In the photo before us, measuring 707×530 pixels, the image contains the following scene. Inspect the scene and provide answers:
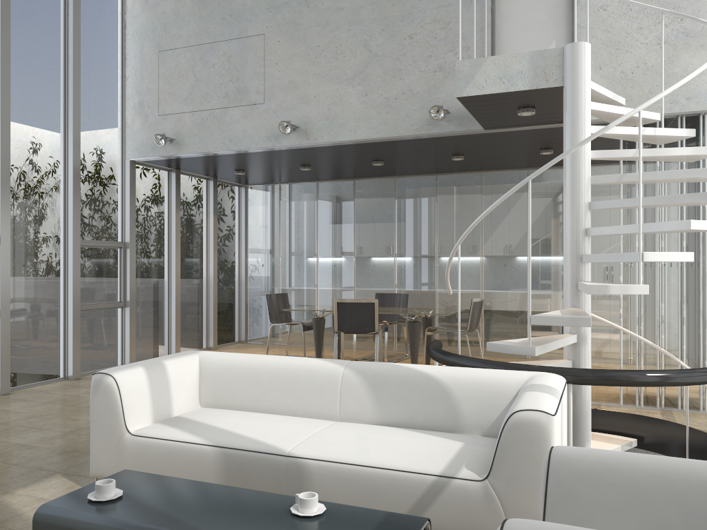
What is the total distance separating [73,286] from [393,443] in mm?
5225

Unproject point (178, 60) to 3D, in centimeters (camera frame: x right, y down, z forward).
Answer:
(-218, -255, 762)

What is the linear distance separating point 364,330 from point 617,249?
367 centimetres

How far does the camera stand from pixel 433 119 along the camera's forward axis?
6.20m

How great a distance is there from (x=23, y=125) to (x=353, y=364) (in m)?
5.00

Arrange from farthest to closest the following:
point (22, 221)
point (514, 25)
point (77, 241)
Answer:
1. point (77, 241)
2. point (22, 221)
3. point (514, 25)

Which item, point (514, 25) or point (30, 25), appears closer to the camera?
point (514, 25)

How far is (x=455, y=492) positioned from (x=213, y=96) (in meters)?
5.99

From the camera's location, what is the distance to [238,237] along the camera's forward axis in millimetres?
10455

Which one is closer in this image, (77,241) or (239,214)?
(77,241)

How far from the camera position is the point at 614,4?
18.8 ft

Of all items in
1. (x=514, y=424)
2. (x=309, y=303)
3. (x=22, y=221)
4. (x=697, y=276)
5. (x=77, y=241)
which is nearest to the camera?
(x=514, y=424)

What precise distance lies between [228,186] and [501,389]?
767 centimetres

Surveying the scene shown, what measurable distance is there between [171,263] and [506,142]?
4.92 m

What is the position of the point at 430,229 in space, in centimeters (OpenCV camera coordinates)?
(116, -53, 920)

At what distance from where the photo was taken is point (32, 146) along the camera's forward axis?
6.70 metres

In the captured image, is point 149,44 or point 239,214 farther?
point 239,214

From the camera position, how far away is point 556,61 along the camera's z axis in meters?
4.73

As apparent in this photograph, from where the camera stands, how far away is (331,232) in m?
9.85

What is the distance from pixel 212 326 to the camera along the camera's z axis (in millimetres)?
9594

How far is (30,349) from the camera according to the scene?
6.67 metres

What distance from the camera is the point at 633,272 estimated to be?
585 cm

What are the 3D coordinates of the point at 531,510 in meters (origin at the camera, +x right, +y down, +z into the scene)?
(0.76, 1.05, 2.61)
